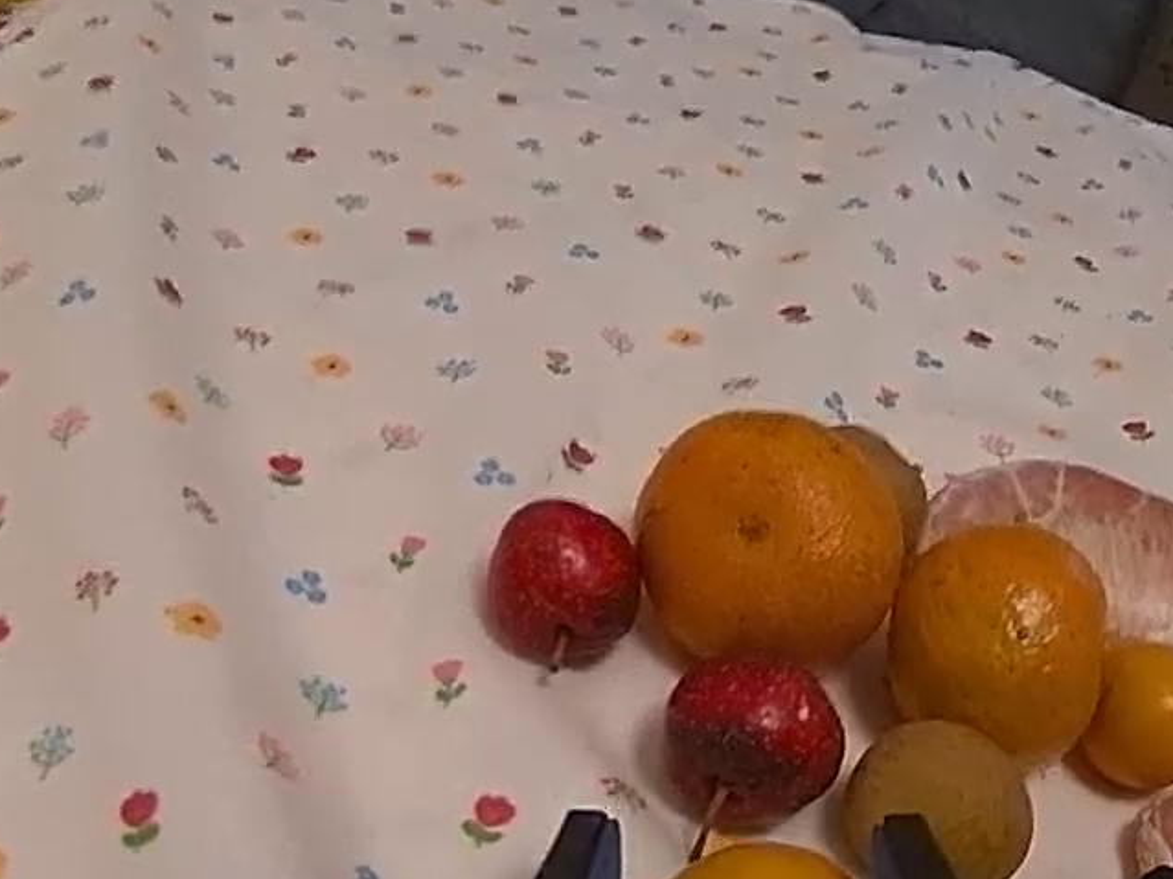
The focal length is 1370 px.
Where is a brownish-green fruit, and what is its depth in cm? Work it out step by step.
Pixel: (945, 775)
Endpoints: (849, 779), (1033, 826)
Size in the image = sqrt((1033 - 849)^2 + (826 - 779)^2) = 190 px
Real size: about 2.8 cm
Depth = focal length * real size / size in the image = 1370 * 2.8 / 190 = 20.2 cm
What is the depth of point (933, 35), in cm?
274.4
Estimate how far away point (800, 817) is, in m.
0.20
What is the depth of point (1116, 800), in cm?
22.6
